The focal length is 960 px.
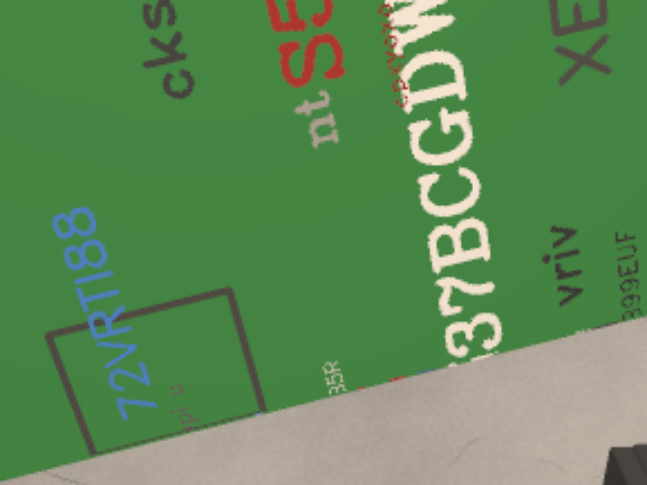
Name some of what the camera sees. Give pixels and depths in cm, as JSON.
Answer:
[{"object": "book", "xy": [236, 146], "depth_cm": 13.5}]

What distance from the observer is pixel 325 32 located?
0.13 metres

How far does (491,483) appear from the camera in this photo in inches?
6.94

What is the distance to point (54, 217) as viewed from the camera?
5.31 inches

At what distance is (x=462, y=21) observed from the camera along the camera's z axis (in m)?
0.13

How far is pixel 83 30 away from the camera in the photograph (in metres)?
0.13

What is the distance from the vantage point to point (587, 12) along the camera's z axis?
0.444 ft

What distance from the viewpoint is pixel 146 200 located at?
0.14 m
